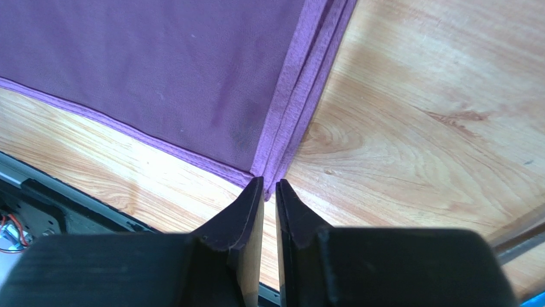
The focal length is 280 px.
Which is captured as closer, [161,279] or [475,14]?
[161,279]

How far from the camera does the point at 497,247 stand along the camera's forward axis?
15.3 cm

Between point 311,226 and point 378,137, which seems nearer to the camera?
point 311,226

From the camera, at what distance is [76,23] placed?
157 millimetres

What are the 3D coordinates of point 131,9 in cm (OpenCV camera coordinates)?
(-7.3, -7.5, 14.2)

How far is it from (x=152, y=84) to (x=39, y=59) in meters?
0.087

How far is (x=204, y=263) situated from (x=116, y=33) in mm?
159

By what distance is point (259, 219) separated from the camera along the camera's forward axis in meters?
0.117

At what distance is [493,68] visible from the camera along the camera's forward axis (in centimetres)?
11.0

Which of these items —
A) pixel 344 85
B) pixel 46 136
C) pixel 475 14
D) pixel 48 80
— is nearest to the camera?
pixel 475 14

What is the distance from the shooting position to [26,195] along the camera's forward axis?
29.1cm

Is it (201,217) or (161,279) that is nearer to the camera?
(161,279)

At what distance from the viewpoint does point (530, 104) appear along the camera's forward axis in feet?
0.371

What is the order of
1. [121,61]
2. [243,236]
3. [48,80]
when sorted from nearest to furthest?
1. [243,236]
2. [121,61]
3. [48,80]

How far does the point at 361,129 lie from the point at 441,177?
0.159 feet

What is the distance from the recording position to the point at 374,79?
126mm

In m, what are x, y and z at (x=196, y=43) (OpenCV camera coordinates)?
(-0.039, -0.057, 0.141)

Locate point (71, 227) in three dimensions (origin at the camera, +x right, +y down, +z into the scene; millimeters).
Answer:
(-222, 81, 302)

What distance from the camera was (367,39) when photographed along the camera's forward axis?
11.8 cm

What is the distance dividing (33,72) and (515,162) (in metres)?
0.289

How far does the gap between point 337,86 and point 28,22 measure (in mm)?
191

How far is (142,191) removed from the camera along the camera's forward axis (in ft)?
0.755

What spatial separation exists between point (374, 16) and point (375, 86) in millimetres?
30
